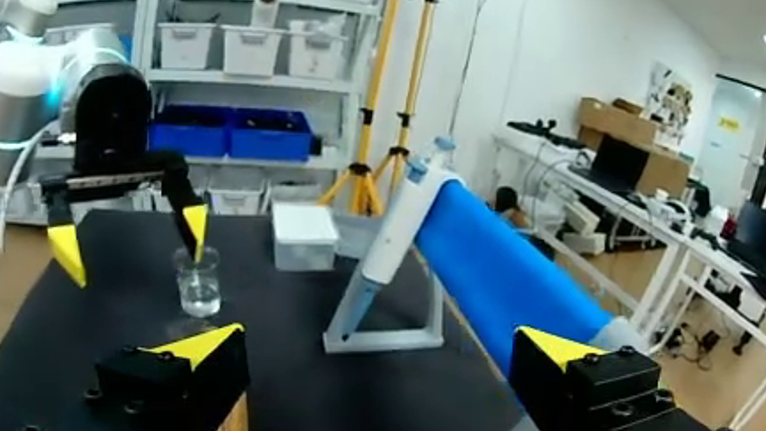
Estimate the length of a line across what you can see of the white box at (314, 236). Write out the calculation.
Real size ~ 10.6 cm
Opposite edges: (273, 236), (337, 236)
Size in the image = 337 - 273 = 64 px
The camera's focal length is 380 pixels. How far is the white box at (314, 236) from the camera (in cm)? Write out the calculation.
Distance from the camera = focal length * real size / size in the image = 380 * 10.6 / 64 = 62.9 cm
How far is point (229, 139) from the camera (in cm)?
173.4
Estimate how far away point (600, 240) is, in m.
2.636
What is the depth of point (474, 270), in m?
0.256
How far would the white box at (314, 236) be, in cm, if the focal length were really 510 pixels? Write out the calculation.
Distance from the camera = focal length * real size / size in the image = 510 * 10.6 / 64 = 84.5 cm
